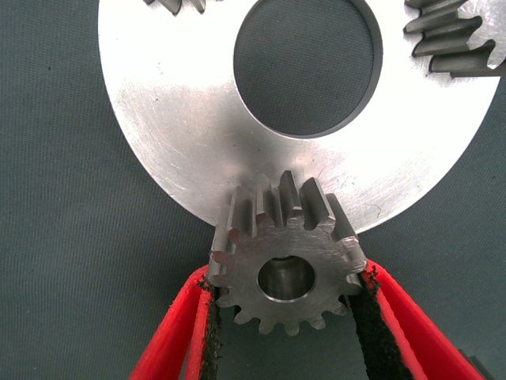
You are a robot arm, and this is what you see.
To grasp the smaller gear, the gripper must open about 3.7 cm.
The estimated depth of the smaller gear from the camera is 8.7 cm.
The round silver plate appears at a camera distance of 10.4 cm.
